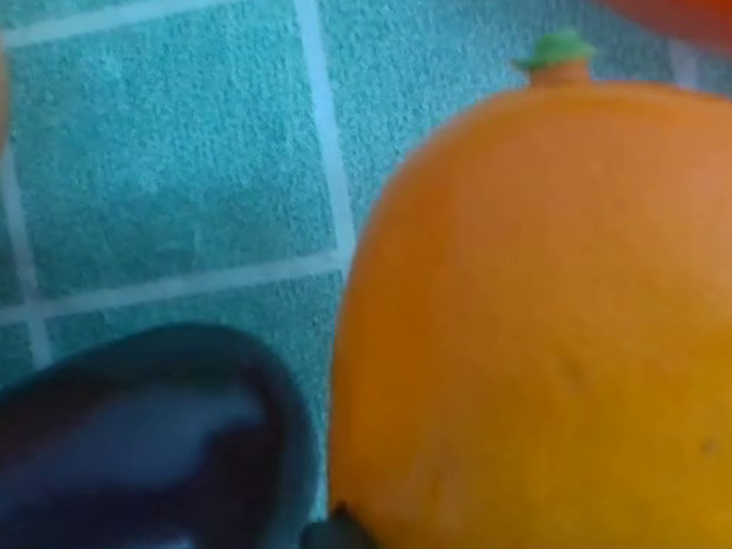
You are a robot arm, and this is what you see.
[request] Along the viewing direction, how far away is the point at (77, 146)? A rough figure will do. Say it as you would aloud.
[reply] nineteen centimetres
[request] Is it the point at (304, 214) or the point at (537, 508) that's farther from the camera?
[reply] the point at (304, 214)
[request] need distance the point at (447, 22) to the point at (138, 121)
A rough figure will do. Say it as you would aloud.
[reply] five centimetres
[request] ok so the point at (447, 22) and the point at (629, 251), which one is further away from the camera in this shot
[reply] the point at (447, 22)
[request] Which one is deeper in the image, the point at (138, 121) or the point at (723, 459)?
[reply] the point at (138, 121)
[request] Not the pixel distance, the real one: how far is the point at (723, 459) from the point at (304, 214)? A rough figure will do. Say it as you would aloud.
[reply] ten centimetres
